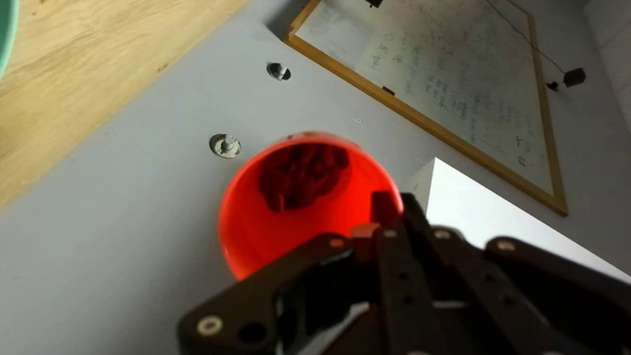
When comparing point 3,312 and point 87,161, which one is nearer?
point 3,312

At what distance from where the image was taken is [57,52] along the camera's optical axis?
0.29 m

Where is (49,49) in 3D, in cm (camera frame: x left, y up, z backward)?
(19.5, 9.4, -28.4)

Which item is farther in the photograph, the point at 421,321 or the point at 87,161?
the point at 87,161

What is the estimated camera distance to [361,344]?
0.08 metres

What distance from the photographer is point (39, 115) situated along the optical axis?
31.4cm

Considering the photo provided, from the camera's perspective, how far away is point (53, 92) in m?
0.32

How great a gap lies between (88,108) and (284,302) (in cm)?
36.8

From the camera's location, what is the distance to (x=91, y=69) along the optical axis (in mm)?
347

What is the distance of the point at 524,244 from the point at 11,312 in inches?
23.77

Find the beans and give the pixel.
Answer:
(305,176)

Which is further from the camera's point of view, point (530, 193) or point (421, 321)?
point (530, 193)

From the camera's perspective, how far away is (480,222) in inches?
27.01

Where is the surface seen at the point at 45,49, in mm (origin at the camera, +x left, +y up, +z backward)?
(195, 93, -281)

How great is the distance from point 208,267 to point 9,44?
52.5 cm

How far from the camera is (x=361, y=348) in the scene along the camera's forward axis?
8.2 centimetres

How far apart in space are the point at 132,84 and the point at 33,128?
144 millimetres

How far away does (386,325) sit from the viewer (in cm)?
7.8
